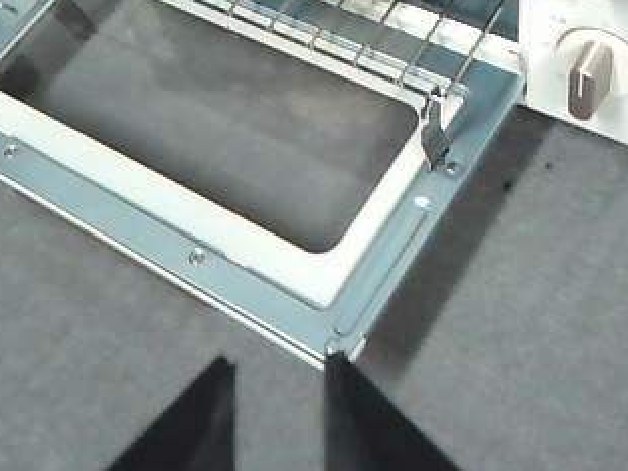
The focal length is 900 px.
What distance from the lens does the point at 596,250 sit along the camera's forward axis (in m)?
0.42

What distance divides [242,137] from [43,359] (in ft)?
0.49

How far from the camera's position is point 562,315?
406 mm

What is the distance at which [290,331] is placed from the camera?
1.244 feet

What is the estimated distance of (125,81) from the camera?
50.9cm

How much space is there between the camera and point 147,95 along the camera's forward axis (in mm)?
502

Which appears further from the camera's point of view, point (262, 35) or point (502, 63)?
point (262, 35)

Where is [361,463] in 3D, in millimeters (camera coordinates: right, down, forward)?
(5, 23, 92)

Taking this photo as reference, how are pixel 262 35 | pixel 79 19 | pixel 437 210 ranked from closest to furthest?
pixel 437 210, pixel 262 35, pixel 79 19

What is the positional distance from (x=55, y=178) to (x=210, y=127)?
9.1 cm

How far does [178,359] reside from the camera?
427 millimetres

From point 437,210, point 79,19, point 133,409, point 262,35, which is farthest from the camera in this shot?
point 79,19

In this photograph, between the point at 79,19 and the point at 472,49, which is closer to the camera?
the point at 472,49

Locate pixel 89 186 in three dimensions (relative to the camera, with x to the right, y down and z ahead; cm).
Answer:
(-10.8, -2.4, 43.0)

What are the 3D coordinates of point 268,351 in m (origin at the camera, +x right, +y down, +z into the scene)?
(-0.021, 0.053, 0.422)

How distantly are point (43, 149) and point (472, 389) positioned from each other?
23.4 cm

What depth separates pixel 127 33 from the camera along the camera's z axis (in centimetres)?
52.5

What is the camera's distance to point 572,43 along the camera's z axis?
14.38 inches

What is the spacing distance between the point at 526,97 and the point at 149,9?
0.771ft

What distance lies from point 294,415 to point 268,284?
6.0 centimetres

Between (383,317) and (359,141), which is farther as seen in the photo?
(359,141)

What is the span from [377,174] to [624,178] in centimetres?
11.6

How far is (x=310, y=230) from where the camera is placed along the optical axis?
446 mm
